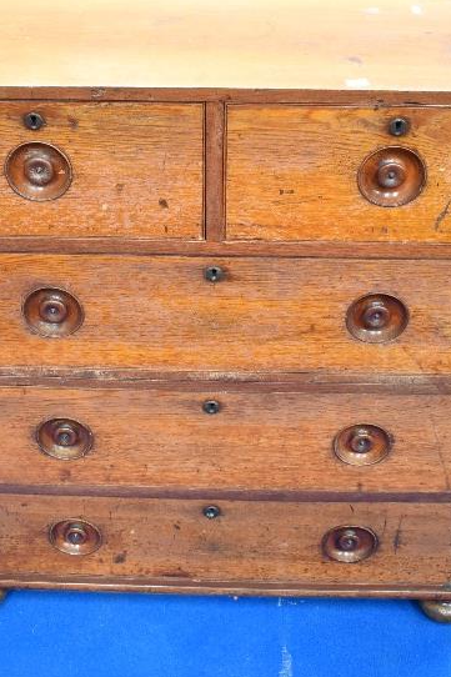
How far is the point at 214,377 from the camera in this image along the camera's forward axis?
1.47m

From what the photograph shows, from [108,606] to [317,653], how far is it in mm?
420

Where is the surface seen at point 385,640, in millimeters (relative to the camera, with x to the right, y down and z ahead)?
(305, 573, 1812)

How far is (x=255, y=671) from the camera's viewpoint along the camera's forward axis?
1.76m

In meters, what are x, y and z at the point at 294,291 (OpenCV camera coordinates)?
(0.10, -0.07, 1.37)

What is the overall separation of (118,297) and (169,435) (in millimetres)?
285

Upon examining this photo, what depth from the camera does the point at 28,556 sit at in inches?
68.3

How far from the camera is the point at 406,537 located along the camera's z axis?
168 centimetres

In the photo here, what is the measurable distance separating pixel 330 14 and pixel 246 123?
0.41 metres

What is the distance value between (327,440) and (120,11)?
801mm

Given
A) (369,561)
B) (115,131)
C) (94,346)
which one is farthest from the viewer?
(369,561)

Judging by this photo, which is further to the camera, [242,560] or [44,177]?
[242,560]

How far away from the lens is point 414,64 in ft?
4.15

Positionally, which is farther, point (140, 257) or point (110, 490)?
point (110, 490)

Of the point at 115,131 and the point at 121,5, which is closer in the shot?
the point at 115,131

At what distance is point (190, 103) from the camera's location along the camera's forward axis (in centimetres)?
119

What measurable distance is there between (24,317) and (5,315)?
3 centimetres

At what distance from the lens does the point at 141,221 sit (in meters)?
1.30

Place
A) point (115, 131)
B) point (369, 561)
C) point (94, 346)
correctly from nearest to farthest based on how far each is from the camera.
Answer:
point (115, 131) → point (94, 346) → point (369, 561)

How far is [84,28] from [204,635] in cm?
116

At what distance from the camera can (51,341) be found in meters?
1.44

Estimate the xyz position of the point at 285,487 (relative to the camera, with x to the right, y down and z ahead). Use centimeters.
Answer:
(10, 26, 161)

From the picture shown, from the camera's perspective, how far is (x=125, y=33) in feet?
4.52
